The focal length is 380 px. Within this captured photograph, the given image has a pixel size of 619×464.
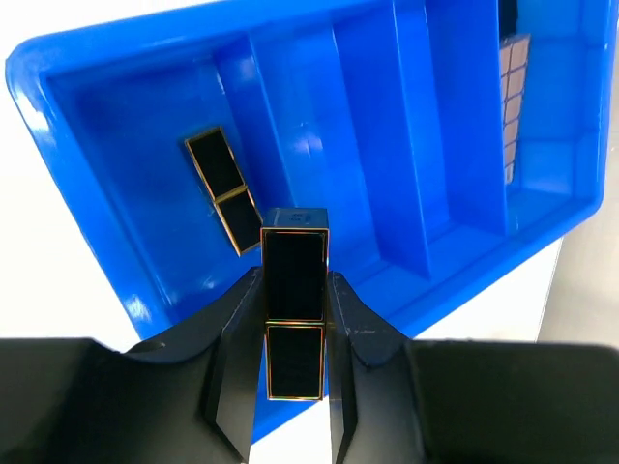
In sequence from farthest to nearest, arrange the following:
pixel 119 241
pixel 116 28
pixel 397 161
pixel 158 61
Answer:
pixel 397 161
pixel 158 61
pixel 119 241
pixel 116 28

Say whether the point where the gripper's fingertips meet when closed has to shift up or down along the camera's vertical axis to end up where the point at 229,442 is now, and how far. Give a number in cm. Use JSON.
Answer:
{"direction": "down", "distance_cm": 2.8}

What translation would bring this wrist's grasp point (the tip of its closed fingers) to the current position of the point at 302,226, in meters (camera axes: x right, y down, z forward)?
(0.004, -0.020, -0.021)

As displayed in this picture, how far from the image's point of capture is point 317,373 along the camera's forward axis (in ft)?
0.470

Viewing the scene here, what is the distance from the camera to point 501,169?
0.275m

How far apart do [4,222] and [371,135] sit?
21.5cm

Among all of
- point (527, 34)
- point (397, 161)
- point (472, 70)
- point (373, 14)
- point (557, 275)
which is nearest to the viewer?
point (373, 14)

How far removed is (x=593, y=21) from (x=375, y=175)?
0.182 meters

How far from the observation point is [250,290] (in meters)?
0.117

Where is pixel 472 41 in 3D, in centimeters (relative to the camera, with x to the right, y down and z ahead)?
(10.9, -13.1, 25.3)

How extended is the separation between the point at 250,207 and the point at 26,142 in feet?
0.381

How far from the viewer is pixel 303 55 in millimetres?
237

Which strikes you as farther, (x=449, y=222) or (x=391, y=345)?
(x=449, y=222)

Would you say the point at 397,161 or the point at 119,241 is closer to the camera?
the point at 119,241

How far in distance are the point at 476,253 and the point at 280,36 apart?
0.204 m

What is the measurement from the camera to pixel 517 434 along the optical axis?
0.029 meters

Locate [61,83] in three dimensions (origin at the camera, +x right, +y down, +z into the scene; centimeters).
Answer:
(-9.1, -5.6, 13.8)

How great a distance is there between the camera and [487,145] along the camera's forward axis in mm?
277

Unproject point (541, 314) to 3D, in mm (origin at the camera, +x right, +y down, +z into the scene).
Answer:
(298, 102, 484)

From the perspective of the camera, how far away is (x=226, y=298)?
0.358 ft

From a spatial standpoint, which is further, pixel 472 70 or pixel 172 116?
pixel 472 70

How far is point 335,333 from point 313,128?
19.4cm

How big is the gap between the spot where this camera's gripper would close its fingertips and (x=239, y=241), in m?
0.086

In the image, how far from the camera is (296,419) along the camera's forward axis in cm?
32.5

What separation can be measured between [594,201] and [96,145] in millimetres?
361

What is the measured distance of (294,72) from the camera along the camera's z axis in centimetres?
23.7

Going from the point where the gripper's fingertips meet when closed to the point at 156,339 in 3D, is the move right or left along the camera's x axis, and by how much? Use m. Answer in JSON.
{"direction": "left", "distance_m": 0.026}
